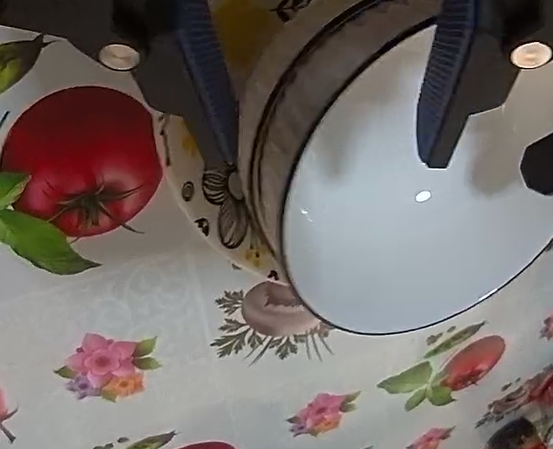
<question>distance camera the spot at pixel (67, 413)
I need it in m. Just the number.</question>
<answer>0.28</answer>
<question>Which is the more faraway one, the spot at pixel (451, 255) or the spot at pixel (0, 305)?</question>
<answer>spot at pixel (0, 305)</answer>
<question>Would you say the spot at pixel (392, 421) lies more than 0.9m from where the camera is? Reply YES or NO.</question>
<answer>NO</answer>
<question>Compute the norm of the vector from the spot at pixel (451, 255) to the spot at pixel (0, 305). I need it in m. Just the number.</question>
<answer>0.20</answer>
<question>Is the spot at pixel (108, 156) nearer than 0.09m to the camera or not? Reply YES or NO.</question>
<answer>NO</answer>
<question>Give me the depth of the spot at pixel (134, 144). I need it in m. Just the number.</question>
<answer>0.20</answer>
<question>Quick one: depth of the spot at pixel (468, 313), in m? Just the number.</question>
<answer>0.36</answer>
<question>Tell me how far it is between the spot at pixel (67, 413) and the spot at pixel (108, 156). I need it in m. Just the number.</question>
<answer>0.17</answer>
